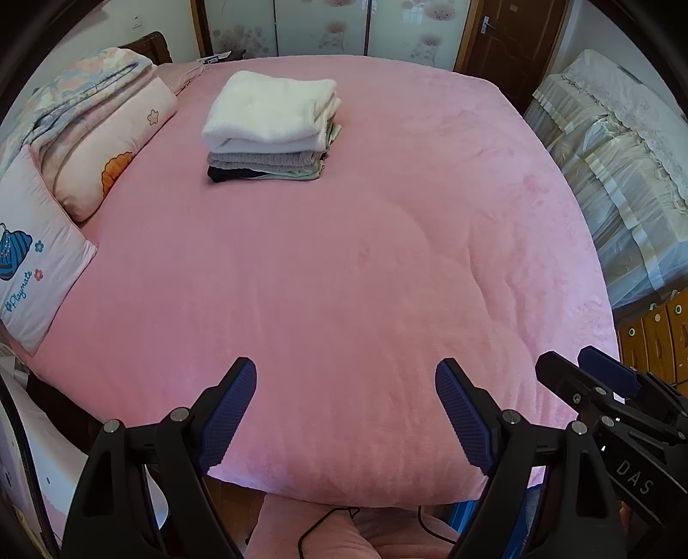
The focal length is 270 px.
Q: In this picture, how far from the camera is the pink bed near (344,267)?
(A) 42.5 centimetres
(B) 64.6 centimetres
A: (A) 42.5 centimetres
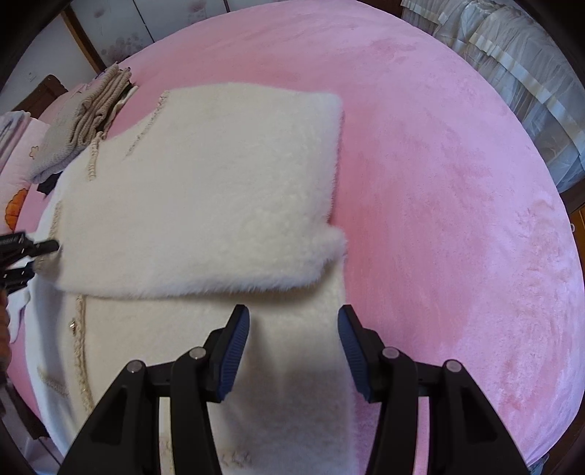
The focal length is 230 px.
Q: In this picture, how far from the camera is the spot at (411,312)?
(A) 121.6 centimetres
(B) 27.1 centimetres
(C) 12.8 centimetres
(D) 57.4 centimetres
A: (C) 12.8 centimetres
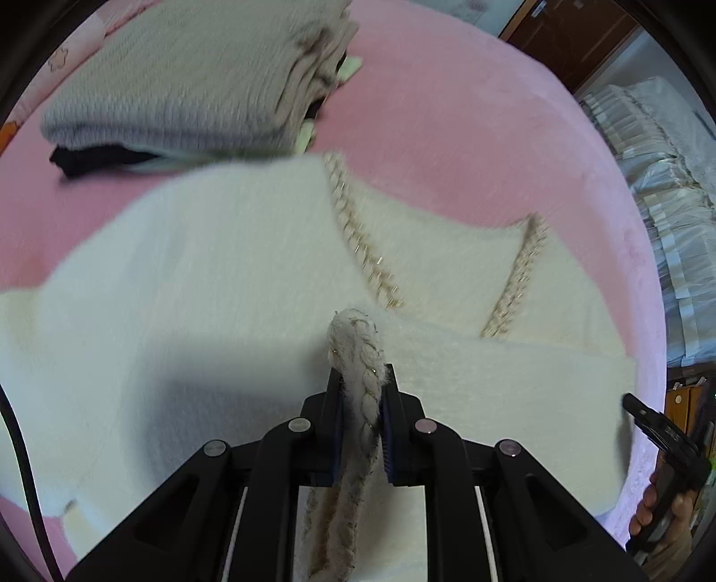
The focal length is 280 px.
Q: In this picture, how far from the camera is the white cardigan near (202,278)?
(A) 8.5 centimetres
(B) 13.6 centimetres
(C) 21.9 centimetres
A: (B) 13.6 centimetres
